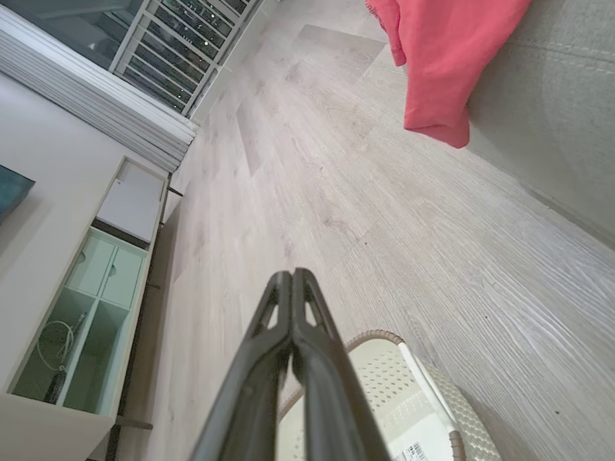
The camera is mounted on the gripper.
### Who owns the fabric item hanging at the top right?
I can't tell who owns it from what I see.

### What depth would a depth sensor at the camera report for the surface at <169, 195> (centimetres)? Roughly is fine. Return JSON.
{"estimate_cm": 340}

### how far past the surface at <378, 129> is the cabinet at pixel <77, 325>, depth-wise
Measure in centimetres. Roughly is fine. Return JSON.
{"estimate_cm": 49}

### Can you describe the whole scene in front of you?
I'm looking at a tilted view of a room with a pale wood-look floor. A low cabinet with open shelves stands against the wall on the left, near a glass window or door with railings beyond it. A red cloth hangs by a grey upholstered piece of furniture on the right, and a cream woven basket sits below my gripper.

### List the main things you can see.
Low cabinet, basket, red cloth, grey sofa, window, wood floor.

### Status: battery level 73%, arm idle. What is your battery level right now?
73%

